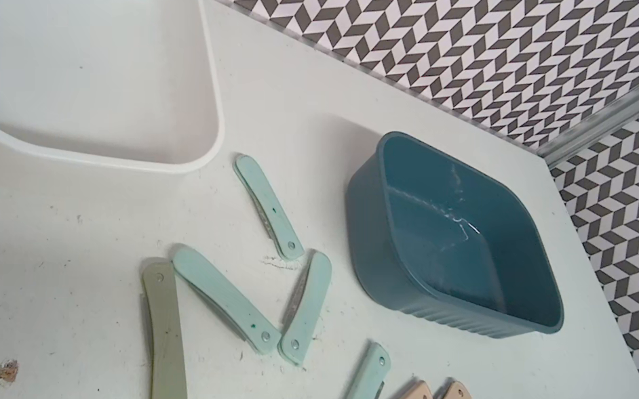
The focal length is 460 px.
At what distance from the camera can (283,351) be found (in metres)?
0.343

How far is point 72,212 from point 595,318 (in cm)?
71.2

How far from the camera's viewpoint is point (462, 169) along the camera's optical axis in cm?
53.6

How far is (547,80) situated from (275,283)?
1.966ft

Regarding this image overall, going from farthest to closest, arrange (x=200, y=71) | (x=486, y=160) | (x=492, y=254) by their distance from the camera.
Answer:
1. (x=486, y=160)
2. (x=492, y=254)
3. (x=200, y=71)

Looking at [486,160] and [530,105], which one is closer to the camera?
[486,160]

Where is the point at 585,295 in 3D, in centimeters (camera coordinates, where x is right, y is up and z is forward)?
(37.9, -12.8, 73.0)

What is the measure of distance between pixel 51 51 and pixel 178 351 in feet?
0.768

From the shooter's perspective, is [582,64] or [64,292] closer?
[64,292]

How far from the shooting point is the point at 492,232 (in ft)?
1.984

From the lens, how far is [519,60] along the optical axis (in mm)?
711

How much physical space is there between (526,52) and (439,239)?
1.070 feet

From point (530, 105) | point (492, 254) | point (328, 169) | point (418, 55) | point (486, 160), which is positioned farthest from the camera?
point (530, 105)

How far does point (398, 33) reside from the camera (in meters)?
0.621

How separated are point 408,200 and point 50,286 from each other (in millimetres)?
394

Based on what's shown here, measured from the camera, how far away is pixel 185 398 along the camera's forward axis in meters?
0.280

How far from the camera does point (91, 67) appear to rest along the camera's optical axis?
0.342m

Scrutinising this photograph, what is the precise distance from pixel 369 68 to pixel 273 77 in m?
0.218

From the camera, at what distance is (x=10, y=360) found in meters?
0.233

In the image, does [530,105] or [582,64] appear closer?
[582,64]

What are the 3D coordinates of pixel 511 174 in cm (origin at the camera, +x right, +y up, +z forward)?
(29.4, 4.0, 76.1)

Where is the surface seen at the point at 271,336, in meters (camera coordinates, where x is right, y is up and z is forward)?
(-0.037, -0.095, 0.340)

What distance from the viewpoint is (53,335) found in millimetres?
251
